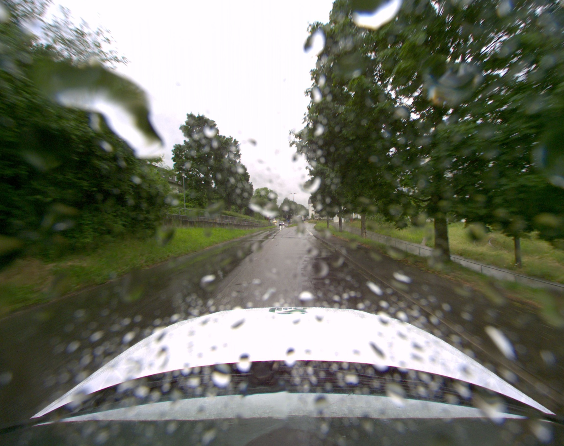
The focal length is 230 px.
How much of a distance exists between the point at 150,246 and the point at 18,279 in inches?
195

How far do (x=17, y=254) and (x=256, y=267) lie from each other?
5.80 meters

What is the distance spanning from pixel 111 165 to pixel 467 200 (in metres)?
9.99

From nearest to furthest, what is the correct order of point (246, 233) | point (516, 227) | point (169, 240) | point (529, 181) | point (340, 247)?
point (529, 181) → point (516, 227) → point (340, 247) → point (169, 240) → point (246, 233)

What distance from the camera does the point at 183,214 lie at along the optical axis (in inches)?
836

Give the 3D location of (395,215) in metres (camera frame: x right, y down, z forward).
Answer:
(5.74, -0.38, 11.60)

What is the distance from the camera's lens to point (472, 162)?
5581 mm

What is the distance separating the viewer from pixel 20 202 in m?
5.31

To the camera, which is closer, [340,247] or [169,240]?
[340,247]

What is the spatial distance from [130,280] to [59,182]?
338 centimetres

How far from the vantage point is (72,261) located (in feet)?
21.0

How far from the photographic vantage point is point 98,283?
602 centimetres

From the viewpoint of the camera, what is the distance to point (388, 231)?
3531 centimetres

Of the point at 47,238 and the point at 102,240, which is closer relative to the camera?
the point at 47,238

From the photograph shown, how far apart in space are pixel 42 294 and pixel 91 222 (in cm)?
293

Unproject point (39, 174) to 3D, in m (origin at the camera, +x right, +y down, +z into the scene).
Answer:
(-6.27, -1.24, 6.05)

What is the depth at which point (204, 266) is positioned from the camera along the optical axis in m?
7.92

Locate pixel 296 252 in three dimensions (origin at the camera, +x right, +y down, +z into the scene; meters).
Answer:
(0.65, 1.30, 10.41)

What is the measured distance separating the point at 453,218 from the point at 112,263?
9372mm

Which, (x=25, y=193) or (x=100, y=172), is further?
(x=100, y=172)

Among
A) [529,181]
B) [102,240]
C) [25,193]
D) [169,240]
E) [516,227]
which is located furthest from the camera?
[169,240]

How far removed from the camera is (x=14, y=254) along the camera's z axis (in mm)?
5558

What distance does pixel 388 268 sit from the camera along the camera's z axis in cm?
658
